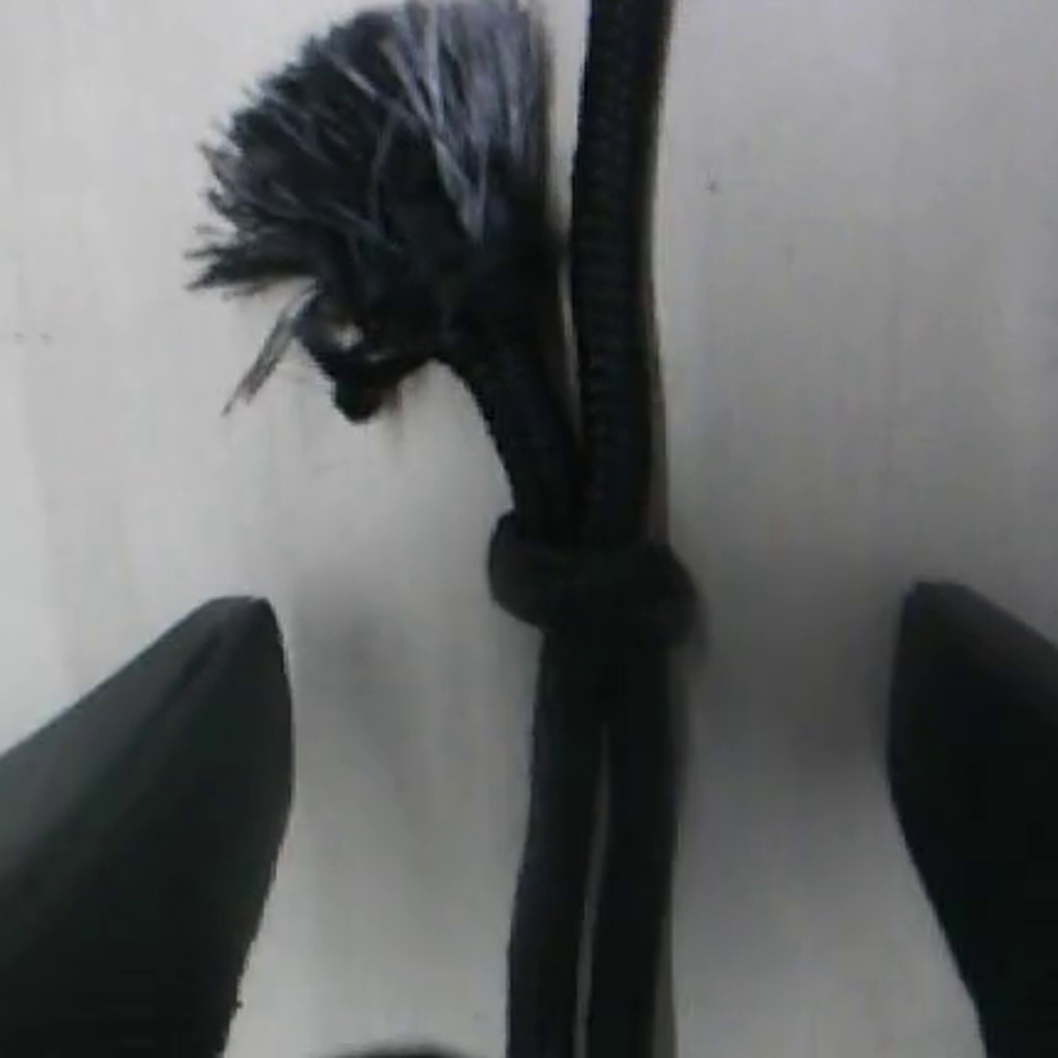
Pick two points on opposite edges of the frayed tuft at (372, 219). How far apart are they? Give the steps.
True size ~ 3.9 cm
Opposite edges: (365, 13), (380, 402)
Size in pixels = sqrt((380 - 365)**2 + (402 - 13)**2) = 389 px
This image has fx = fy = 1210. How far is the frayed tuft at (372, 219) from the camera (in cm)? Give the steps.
Distance = focal length * true size / size in pixels = 1210 * 3.9 / 389 = 12.1 cm
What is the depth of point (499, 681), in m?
0.14
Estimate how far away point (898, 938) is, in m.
0.13
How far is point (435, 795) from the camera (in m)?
0.14
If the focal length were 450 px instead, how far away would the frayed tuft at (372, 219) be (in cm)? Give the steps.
Distance = focal length * true size / size in pixels = 450 * 3.9 / 389 = 4.5 cm
